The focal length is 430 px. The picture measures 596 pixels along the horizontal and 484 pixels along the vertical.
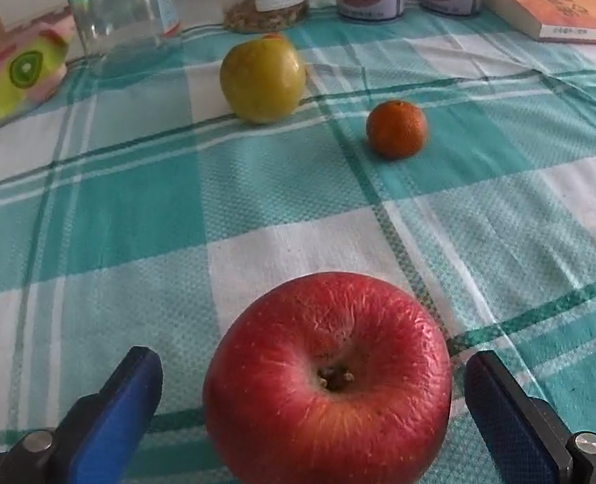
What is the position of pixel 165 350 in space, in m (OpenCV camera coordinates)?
(-0.052, 0.043, 0.159)

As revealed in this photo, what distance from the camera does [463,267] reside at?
0.173 meters

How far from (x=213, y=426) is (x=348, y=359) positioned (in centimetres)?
3.7

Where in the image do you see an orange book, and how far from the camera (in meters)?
(569, 4), 0.328 meters

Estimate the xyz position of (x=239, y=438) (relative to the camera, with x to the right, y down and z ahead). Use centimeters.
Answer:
(-1.4, 4.5, 9.1)

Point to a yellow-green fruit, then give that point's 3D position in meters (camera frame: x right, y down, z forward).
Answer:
(261, 79), at (-0.020, -0.088, 0.220)

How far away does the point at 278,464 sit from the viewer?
86mm

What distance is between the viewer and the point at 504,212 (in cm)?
19.0

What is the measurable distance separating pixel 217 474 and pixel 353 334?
75 mm

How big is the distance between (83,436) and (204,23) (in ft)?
1.255

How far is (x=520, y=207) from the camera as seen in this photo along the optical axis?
0.191m

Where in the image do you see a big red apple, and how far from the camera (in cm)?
(327, 396), 9.2 cm

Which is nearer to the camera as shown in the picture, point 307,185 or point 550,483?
point 550,483

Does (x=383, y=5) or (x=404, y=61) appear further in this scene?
(x=383, y=5)

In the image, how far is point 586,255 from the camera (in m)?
0.169

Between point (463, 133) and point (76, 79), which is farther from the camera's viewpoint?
point (76, 79)

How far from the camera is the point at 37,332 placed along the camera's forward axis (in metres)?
0.166

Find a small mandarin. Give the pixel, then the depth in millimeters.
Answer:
(396,127), 205 millimeters

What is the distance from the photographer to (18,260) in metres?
0.194

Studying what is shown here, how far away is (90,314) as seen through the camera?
6.75 inches

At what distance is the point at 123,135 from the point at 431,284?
0.681 feet
